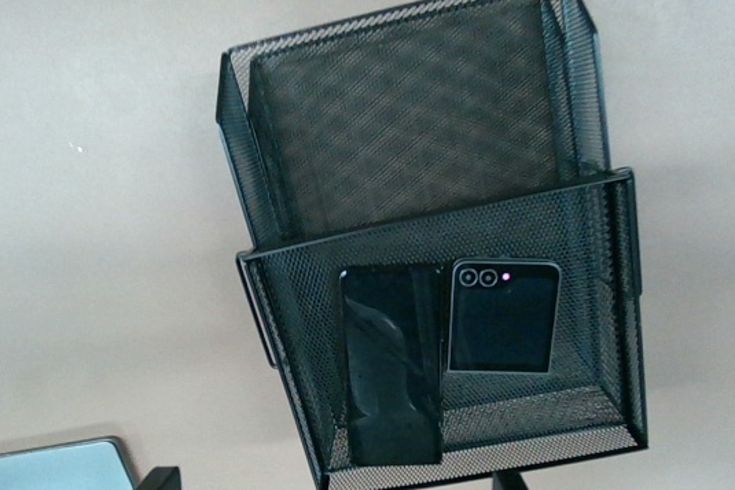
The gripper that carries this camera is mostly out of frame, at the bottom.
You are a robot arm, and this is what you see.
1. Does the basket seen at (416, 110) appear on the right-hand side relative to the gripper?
Yep.
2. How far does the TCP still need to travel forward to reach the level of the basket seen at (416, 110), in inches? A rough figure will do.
About 12 inches.
